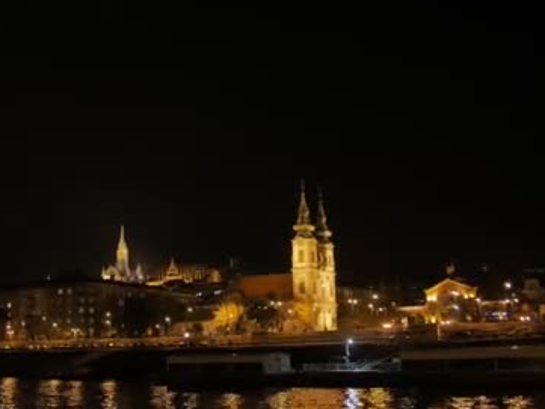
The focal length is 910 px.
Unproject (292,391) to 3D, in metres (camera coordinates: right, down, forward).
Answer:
(1.47, 14.09, 68.67)

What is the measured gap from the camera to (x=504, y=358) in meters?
68.9

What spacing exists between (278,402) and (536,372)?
64.8ft

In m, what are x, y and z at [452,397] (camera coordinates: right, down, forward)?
(11.60, 12.51, 59.63)

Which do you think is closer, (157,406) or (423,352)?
(157,406)

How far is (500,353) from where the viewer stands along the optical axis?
227ft

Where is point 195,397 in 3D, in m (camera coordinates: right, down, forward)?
(-5.67, 14.25, 66.88)

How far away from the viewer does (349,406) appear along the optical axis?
177ft

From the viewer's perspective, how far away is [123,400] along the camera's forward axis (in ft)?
212

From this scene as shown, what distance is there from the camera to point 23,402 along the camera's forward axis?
210 feet

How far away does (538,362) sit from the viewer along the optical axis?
6798 cm

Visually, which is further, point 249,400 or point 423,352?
point 423,352

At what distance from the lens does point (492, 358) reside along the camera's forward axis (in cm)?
6919

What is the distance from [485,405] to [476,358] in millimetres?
16453

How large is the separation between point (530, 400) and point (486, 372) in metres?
12.5

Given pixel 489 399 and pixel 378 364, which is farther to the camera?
pixel 378 364

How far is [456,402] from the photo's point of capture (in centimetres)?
5611

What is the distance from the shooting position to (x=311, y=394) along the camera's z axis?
64810mm

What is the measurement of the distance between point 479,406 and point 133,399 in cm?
2585

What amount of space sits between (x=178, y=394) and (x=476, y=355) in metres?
23.0

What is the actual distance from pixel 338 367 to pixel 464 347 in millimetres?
11384
